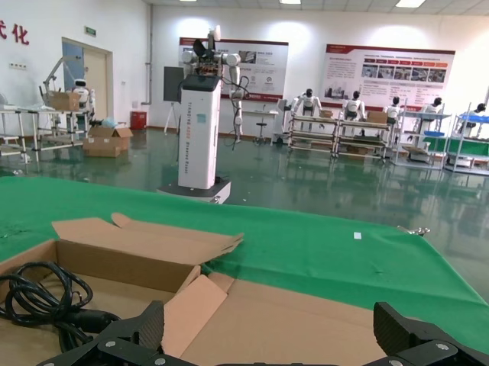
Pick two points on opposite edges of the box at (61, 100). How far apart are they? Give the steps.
Real span ≈ 45.0 cm
Opposite edges: (48, 100), (78, 102)
Apparent span = √((78 - 48)² + (102 - 100)²) = 30 px
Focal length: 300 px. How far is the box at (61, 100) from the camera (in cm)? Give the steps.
Depth = focal length · real span / apparent span = 300 · 45.0 / 30 = 450.0 cm
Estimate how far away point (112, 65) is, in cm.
627.1
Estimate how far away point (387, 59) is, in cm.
606.3
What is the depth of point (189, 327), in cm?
34.0
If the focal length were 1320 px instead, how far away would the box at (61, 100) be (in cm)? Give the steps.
Depth = focal length · real span / apparent span = 1320 · 45.0 / 30 = 1980.0 cm
